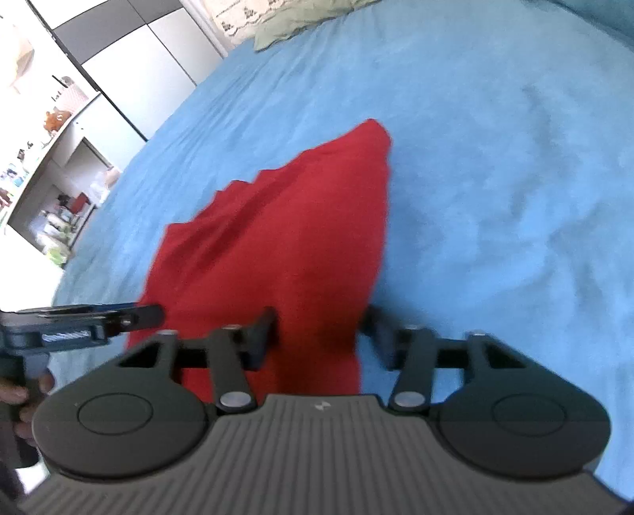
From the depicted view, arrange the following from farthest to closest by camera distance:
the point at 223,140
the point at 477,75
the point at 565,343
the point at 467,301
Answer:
the point at 223,140
the point at 477,75
the point at 467,301
the point at 565,343

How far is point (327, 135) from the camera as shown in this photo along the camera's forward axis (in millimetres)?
316

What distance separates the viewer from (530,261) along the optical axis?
13.6 cm

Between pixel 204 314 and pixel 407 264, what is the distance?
0.439 feet

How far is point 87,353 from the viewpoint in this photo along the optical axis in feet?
1.009

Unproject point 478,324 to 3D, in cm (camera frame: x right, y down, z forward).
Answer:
(8.1, 3.7, 13.4)

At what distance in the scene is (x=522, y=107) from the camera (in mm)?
203

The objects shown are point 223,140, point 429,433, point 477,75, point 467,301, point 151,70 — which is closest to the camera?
point 429,433

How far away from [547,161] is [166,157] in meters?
0.743

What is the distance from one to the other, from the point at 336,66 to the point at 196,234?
0.430m

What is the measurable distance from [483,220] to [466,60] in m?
0.280

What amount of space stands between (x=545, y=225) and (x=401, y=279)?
9.9 centimetres

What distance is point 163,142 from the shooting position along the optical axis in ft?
2.444

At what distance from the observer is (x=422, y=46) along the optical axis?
37.9 cm

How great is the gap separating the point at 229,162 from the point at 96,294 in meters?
0.327

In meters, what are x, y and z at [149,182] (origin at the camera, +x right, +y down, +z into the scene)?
(-0.391, -0.159, 0.579)

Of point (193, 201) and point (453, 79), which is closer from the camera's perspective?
point (453, 79)

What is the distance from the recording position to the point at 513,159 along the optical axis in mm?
180

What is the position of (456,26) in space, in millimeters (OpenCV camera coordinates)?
(253, -424, 390)

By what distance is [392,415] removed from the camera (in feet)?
0.176

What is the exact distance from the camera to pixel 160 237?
37.7 centimetres

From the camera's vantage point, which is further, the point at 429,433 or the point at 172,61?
the point at 172,61

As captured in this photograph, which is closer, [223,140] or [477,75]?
[477,75]
